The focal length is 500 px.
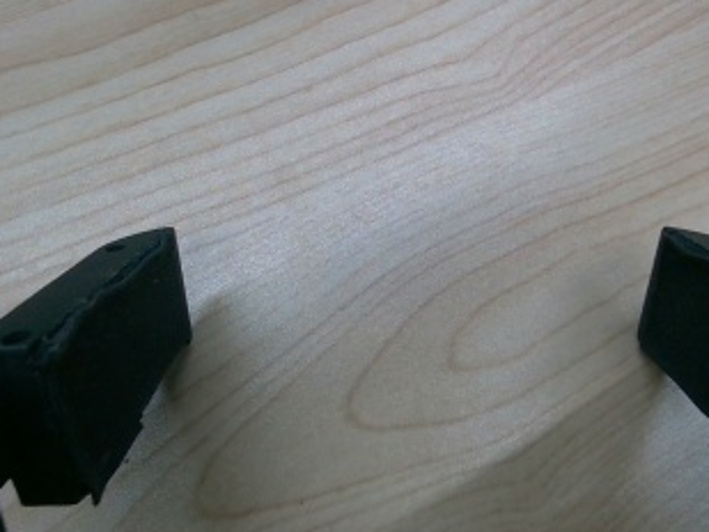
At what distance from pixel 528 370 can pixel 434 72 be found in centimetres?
7.4

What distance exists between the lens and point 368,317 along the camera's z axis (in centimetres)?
9.7

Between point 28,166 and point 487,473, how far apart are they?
115mm

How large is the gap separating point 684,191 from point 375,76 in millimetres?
76

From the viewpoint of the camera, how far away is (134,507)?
0.085 metres

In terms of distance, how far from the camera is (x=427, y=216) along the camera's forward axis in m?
0.105

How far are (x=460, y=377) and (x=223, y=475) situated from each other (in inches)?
1.78

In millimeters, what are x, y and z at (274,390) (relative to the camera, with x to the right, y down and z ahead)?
(-15, 23, 92)

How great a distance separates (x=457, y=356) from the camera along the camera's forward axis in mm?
93

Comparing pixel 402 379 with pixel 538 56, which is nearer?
pixel 402 379

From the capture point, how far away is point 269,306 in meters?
0.099

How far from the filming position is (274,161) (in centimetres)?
11.1

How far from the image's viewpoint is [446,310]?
3.82 inches

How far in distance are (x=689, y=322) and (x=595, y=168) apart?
0.151 feet

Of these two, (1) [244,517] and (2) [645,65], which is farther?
(2) [645,65]

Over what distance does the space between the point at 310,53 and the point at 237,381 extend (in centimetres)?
8.1

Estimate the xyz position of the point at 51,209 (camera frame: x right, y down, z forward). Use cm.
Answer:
(-6.4, -1.2, 10.8)

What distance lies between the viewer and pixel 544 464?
0.086m

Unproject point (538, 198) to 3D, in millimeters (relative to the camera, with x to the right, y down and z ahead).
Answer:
(40, -15, 106)

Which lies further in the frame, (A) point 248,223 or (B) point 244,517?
(A) point 248,223

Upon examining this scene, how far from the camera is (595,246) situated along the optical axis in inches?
3.99
